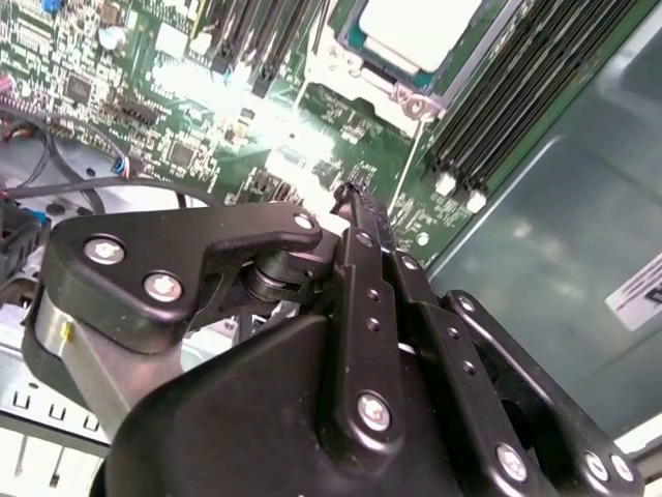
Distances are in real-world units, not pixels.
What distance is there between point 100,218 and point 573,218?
0.176 meters

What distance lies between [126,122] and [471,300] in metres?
0.197

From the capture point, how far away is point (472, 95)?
0.203 meters

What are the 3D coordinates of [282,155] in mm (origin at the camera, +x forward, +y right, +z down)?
(226, -26, -49)

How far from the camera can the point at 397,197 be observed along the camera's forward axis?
0.780 feet

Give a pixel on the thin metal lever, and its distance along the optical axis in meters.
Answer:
(402, 179), 0.231 meters

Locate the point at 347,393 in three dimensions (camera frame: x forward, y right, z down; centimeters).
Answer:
(6.3, 0.3, 2.3)

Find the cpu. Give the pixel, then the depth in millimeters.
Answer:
(419, 25), 181 millimeters

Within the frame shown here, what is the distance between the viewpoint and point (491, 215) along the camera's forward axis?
9.05 inches

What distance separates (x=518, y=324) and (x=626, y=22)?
0.478ft

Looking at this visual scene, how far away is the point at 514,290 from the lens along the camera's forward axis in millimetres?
187

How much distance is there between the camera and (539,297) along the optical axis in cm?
17.2

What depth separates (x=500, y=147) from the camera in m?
0.216

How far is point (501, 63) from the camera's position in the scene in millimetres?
195

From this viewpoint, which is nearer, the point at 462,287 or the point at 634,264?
the point at 634,264

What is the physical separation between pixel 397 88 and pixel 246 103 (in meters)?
0.077

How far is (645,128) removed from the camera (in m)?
0.160

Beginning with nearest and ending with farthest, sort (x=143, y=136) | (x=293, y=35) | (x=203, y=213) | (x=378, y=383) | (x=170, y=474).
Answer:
1. (x=170, y=474)
2. (x=378, y=383)
3. (x=203, y=213)
4. (x=293, y=35)
5. (x=143, y=136)

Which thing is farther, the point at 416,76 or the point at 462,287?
the point at 462,287
